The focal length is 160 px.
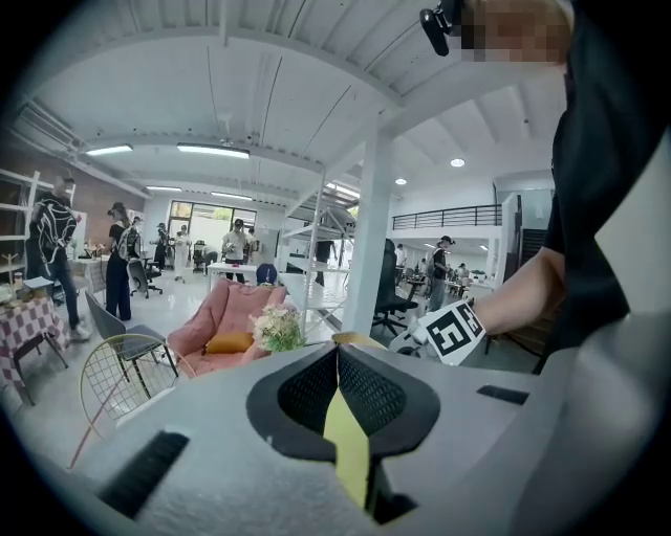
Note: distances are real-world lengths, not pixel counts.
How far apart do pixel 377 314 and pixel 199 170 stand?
5106mm

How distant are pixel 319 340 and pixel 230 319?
1137mm

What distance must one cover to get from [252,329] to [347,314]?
0.948 meters

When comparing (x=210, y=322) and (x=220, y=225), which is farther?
(x=220, y=225)

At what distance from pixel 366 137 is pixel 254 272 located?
2655 millimetres

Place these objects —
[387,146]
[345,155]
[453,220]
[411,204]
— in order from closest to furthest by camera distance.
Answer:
[387,146], [345,155], [453,220], [411,204]

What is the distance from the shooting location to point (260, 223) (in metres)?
4.659

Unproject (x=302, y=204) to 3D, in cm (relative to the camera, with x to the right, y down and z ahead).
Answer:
(-50.4, -91.3, 226.0)

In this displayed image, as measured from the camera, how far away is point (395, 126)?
1.328m

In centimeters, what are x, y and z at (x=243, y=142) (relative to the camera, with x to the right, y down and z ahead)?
(-158.9, -211.7, 209.1)

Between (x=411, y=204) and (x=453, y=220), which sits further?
(x=411, y=204)

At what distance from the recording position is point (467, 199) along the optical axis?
5.290 meters

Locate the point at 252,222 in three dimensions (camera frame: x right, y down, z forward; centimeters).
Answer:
(-275.1, -141.2, 474.9)

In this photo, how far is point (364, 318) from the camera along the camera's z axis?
1.600m

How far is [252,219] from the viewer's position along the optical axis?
15.520 feet

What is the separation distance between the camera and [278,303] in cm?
117.2

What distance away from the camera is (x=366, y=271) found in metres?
1.531

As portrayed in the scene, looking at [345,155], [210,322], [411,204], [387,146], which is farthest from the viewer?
[411,204]

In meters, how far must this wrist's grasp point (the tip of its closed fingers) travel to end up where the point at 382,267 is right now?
1.607

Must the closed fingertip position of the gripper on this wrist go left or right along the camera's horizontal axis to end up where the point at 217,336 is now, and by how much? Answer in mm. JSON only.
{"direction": "left", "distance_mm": 832}

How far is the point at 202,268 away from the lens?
4.586 meters

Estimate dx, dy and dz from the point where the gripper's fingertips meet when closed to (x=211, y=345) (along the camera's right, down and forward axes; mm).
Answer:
(-855, 496, 732)

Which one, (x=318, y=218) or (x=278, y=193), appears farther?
(x=278, y=193)

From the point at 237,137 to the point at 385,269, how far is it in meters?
3.050

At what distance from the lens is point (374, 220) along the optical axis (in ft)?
4.935

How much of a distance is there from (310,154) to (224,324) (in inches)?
113.18

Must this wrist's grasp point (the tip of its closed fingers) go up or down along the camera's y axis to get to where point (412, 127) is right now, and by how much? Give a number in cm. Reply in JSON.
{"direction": "up", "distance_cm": 154.9}
